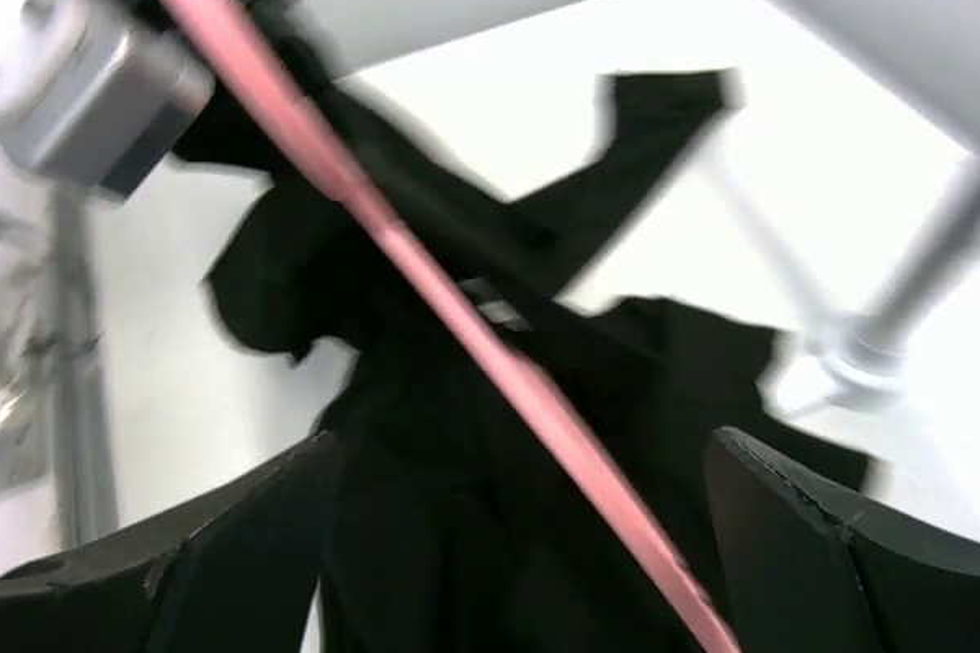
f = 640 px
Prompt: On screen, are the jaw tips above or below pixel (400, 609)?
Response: above

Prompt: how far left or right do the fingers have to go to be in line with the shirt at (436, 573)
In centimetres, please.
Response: 4.1 centimetres left

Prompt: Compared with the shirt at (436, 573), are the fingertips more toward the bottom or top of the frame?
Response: top

